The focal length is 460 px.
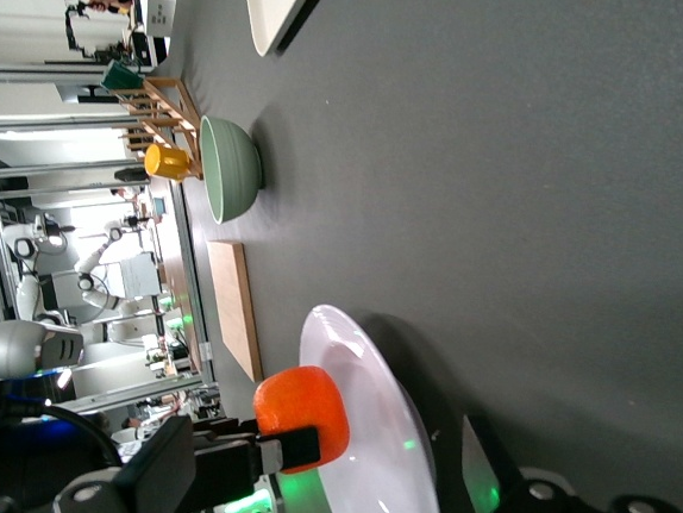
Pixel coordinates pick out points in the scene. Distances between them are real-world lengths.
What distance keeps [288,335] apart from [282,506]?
420 millimetres

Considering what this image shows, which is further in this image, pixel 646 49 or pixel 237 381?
pixel 237 381

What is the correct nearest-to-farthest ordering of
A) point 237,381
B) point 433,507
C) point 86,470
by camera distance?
1. point 433,507
2. point 86,470
3. point 237,381

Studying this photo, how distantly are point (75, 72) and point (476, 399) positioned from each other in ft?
4.90

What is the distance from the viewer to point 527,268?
0.652 feet

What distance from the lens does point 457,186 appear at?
234mm

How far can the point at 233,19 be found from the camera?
0.59 meters

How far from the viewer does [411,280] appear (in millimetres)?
290

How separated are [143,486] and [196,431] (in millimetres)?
220

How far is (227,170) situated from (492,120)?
37.9cm

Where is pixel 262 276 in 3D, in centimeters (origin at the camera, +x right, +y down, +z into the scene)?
(-11.2, 2.9, 65.9)

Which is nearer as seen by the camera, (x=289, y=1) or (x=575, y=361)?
(x=575, y=361)

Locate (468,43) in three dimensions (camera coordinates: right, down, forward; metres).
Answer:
(0.058, -0.098, 0.213)

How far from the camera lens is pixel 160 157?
980 mm

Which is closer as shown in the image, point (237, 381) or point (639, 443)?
point (639, 443)

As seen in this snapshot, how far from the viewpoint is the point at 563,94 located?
0.558 ft

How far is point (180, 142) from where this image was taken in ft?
4.10

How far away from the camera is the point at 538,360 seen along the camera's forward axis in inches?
7.88

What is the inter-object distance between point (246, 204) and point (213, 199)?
3.55 inches

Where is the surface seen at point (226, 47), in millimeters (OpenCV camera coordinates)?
(-159, -291, 647)

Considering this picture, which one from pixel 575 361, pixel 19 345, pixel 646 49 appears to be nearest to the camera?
pixel 646 49

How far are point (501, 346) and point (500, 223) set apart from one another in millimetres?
60

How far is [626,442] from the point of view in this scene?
16.5 centimetres
